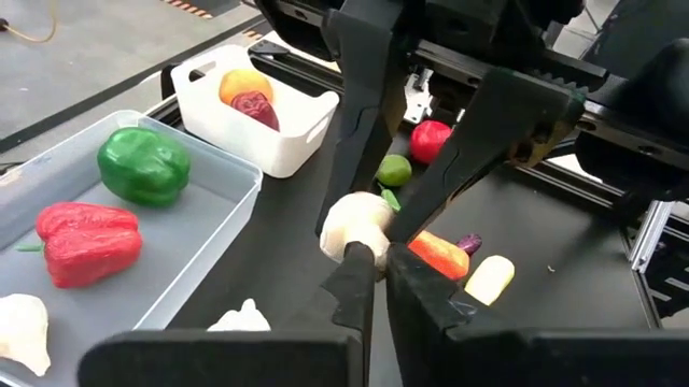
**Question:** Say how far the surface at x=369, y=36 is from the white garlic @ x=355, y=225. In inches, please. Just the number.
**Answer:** 2.5

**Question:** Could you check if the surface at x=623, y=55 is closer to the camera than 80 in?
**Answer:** yes

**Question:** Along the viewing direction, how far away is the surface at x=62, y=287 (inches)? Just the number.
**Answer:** 11.9

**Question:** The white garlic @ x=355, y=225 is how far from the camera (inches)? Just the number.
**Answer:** 4.7

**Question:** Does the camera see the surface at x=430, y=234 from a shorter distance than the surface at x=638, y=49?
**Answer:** yes

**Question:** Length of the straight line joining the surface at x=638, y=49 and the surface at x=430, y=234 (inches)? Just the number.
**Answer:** 64.3

